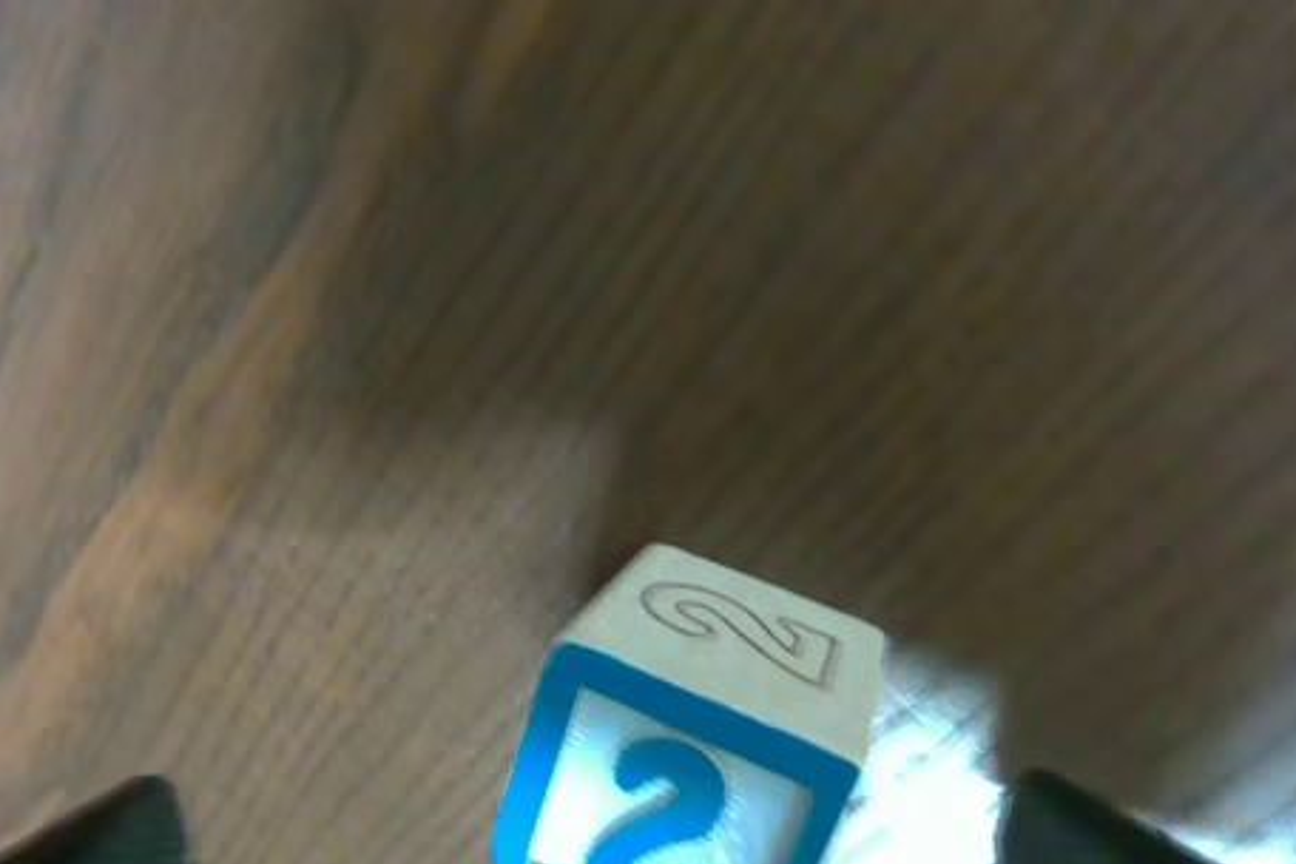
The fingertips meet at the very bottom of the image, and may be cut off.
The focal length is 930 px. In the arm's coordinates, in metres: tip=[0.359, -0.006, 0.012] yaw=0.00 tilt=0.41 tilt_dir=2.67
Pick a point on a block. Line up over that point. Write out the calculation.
Block: pixel (697, 729)
Where the gripper would land: (577, 846)
Offset right in the image: about 0.013 m
Offset up in the image: about 0.019 m
Image right, in the arm's axes = (cos(yaw), sin(yaw)) = (cos(0.00), sin(0.00)) = (1.000, 0.000)
Image up, in the arm's axes = (-sin(yaw), cos(yaw)) = (0.000, 1.000)
Move = offset right * image right + offset up * image up = 0.013 * (1.000, 0.000) + 0.019 * (0.000, 1.000) = (0.013, 0.019) m
Target = tip + move = (0.359, -0.006) + (0.013, 0.019) = (0.372, 0.013) m
Length of the move = sqrt(0.013^2 + 0.019^2) = 0.023 m
Lined up before moving (within 0.02 m)? 0.023 >= 0.02, so no
